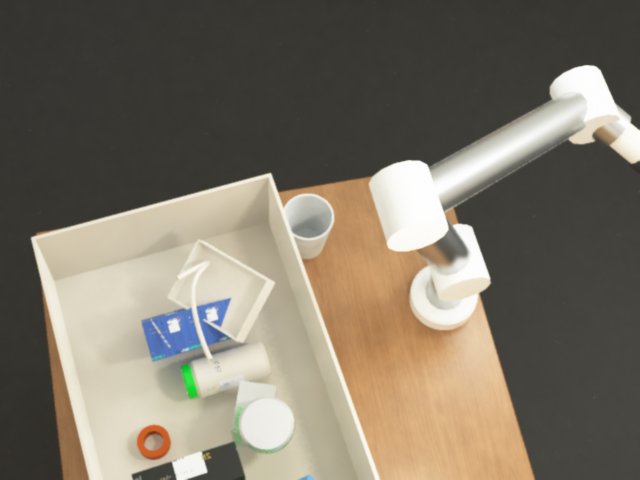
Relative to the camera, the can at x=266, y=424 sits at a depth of 1.65 m.
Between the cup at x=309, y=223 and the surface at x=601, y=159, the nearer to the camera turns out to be the cup at x=309, y=223.
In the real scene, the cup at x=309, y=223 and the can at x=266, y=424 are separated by 0.42 m, point to point.
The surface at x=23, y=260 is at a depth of 2.68 m.
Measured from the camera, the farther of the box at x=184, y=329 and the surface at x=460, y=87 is the surface at x=460, y=87.
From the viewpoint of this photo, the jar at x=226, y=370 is 1.75 m away.
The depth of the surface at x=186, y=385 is 1.74 m.
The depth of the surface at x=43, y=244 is 1.74 m.
